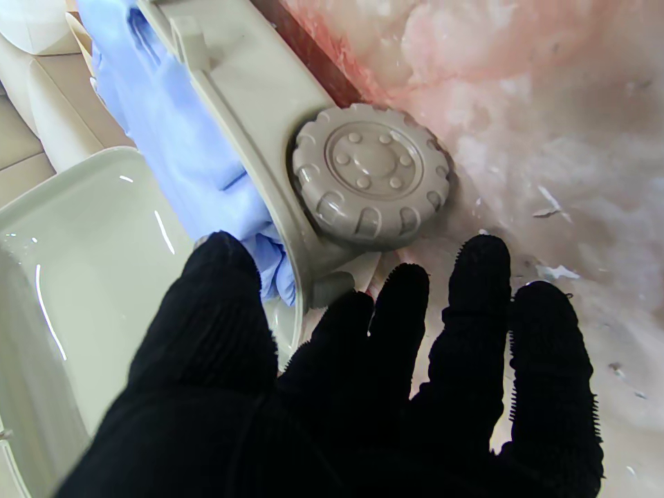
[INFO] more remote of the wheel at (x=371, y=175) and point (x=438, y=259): Point (x=438, y=259)
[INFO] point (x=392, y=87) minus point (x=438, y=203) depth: 2.1cm
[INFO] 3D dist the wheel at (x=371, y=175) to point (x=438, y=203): 2.7cm
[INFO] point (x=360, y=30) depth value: 15.7cm
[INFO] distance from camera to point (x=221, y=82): 13.6cm
